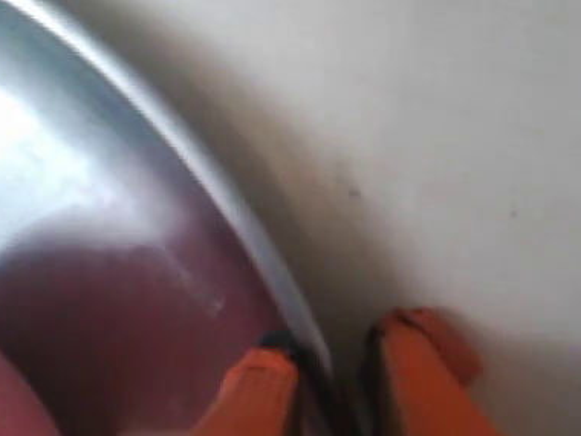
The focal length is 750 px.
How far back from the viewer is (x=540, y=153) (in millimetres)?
103

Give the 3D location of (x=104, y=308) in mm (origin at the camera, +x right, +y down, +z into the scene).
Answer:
(-32, 16, 135)

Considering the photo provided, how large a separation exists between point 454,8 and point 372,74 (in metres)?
0.016

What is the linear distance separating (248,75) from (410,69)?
28 mm

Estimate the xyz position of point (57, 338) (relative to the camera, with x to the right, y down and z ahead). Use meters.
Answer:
(-0.041, 0.021, 0.140)

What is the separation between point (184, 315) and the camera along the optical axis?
12.8cm

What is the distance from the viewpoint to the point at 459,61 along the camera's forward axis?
105mm

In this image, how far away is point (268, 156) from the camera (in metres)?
0.123

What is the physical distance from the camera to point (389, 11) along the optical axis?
10.9 cm

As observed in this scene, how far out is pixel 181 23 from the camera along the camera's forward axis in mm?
126

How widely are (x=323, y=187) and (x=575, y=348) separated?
0.045 metres

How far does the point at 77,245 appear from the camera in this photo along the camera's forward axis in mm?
135

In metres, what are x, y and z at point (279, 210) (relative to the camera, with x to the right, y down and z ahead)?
(-0.002, -0.001, 0.124)

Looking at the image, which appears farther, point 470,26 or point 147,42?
point 147,42

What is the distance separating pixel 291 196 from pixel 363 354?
0.028m

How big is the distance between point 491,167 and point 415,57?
0.064 feet

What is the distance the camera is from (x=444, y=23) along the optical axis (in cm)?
10.5

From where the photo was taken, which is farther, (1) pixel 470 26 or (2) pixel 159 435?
(2) pixel 159 435

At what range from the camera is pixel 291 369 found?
102 mm

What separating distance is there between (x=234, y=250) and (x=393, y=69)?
0.037m

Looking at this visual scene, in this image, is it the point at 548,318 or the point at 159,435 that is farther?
the point at 159,435
